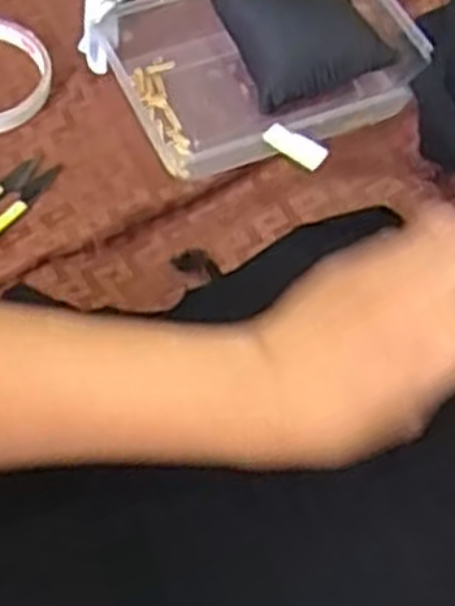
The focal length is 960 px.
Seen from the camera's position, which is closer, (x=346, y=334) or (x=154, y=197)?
(x=346, y=334)

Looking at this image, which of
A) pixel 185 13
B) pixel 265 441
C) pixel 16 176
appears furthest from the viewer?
pixel 185 13

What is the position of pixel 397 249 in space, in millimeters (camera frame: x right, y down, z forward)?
(74, -24, 432)

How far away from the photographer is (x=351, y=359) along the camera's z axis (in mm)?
401

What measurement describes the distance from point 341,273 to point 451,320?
0.051 meters

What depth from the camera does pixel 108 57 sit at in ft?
1.803

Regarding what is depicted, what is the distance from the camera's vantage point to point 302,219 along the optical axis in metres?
0.547

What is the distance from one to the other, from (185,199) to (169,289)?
5.3cm

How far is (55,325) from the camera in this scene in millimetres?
364

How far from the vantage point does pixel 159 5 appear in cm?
56.8

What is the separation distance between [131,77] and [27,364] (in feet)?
0.860

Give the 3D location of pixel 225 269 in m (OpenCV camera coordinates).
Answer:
(-0.001, -0.018, 0.529)

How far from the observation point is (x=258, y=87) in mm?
564

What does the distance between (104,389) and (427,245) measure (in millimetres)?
158

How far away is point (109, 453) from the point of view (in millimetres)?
374

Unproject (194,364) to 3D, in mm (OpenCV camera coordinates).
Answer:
(-13, 24, 377)

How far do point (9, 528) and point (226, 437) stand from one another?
0.129 metres

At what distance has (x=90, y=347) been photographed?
36.0cm

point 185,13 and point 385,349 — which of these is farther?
point 185,13

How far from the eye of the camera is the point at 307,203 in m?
0.549

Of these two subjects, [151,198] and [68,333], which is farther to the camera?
[151,198]

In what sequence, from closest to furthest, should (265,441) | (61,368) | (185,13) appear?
(61,368) → (265,441) → (185,13)

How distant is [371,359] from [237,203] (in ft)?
0.570
